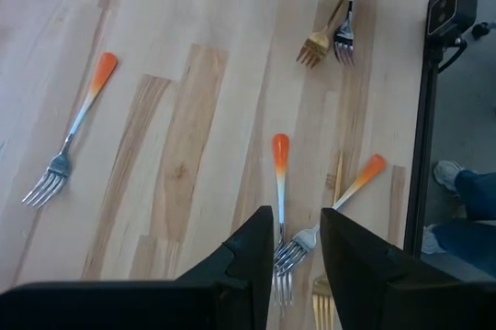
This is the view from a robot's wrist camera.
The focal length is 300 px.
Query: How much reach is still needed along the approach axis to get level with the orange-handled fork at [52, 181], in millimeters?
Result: 174
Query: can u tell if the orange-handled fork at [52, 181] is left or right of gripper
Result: left
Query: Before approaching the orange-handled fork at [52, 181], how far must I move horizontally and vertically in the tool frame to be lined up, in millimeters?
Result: left by 228 and down by 58
